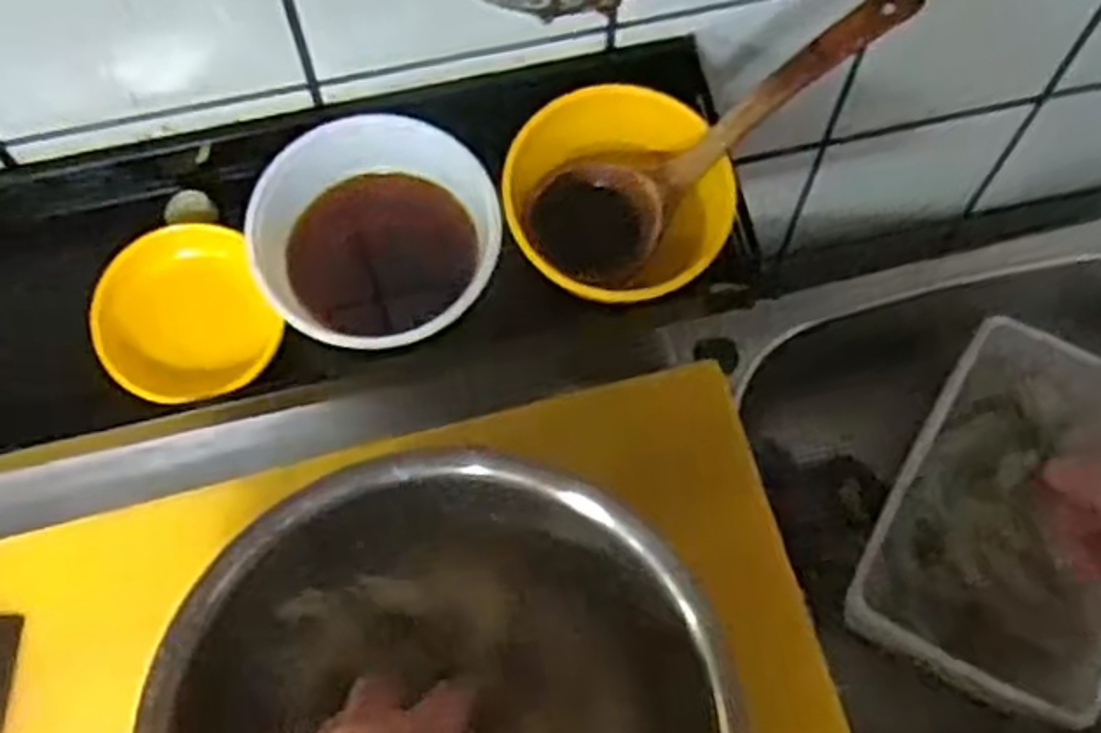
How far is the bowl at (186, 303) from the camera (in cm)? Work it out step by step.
Endpoints: (88, 323), (285, 323)
Real size ≈ 9.6 cm
Apparent size = 285 − 88 = 197 px
Focal length ≈ 1100 px
Distance from the camera = focal length × real size / apparent size = 1100 × 9.6 / 197 = 53.6 cm
